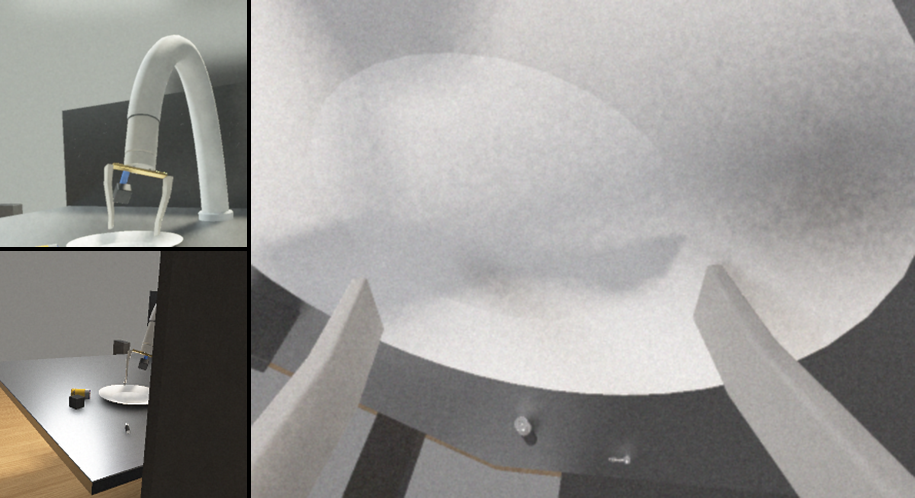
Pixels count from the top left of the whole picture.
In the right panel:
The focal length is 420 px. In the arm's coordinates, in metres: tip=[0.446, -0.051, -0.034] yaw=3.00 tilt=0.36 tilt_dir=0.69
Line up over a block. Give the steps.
Block: at (252, 331)
Going straight down, the gripper lands at: (554, 225)
Offset right in the image: about -0.168 m
Offset up in the image: about -0.115 m
Image right, in the arm's axes = (cos(yaw), sin(yaw)) = (cos(3.00), sin(3.00)) = (-0.990, 0.141)
Image up, in the arm's axes = (-sin(yaw), cos(yaw)) = (-0.141, -0.990)
Move = offset right * image right + offset up * image up = -0.168 * (-0.990, 0.141) + (-0.115) * (-0.141, -0.990) = (0.183, 0.090) m
Target = tip + move = (0.446, -0.051) + (0.183, 0.090) = (0.629, 0.039) m
Length of the move = sqrt(0.183^2 + 0.090^2) = 0.204 m
Lined up to begin with (within 0.02 m)? 0.204 >= 0.02, so no
